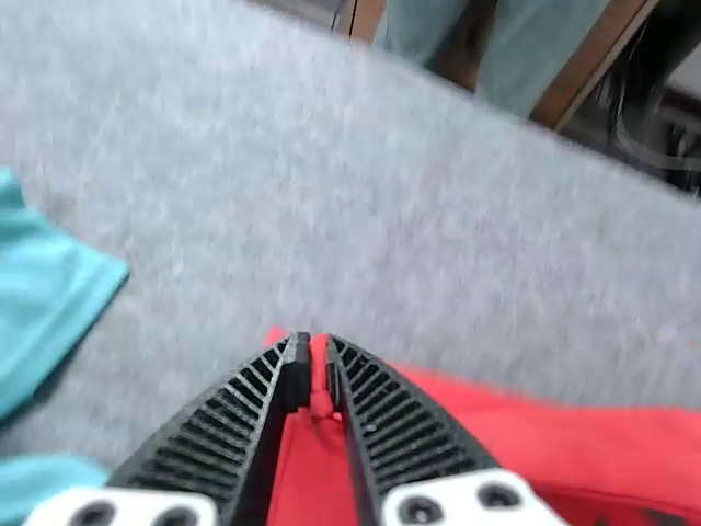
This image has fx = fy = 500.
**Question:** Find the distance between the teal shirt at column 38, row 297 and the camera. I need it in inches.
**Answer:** I'd estimate 8.9in.

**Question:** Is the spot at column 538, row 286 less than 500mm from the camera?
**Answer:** Yes.

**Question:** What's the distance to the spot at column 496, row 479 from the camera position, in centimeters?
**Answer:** Depth: 7.6cm.

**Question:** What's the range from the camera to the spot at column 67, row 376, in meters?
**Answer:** Roughly 0.226m.

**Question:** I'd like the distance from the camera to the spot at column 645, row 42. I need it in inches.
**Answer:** Depth: 55.0in.

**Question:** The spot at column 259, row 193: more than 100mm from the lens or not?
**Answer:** Yes.

